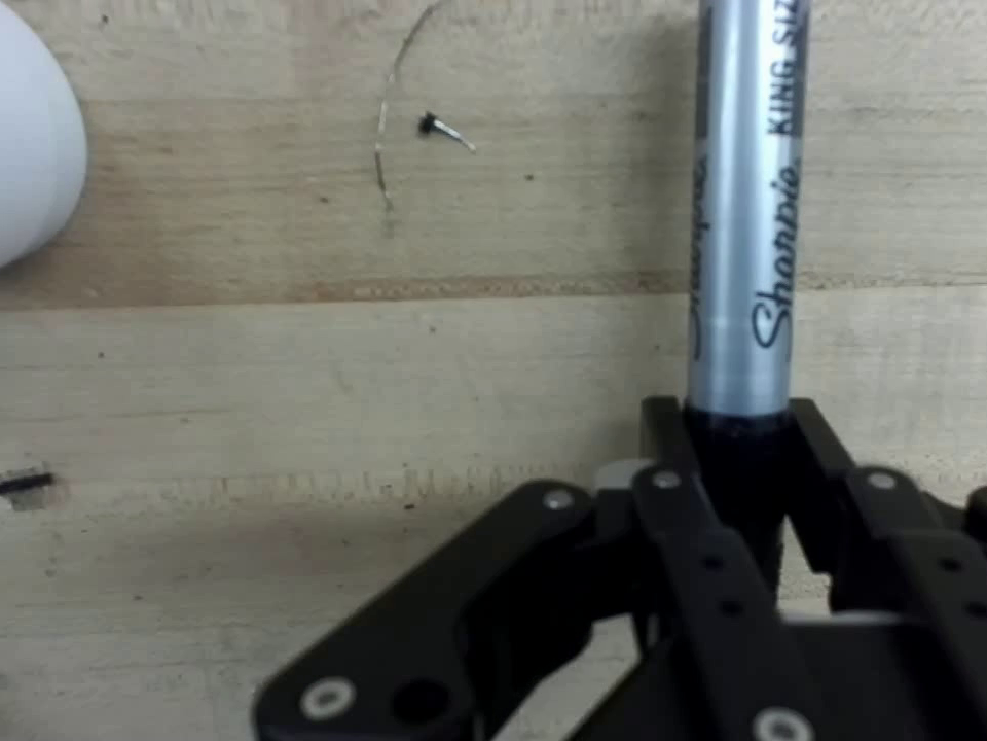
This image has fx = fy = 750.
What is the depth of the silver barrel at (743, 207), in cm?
14.7
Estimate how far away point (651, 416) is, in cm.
15.7
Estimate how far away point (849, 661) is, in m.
0.089
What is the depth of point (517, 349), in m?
0.190
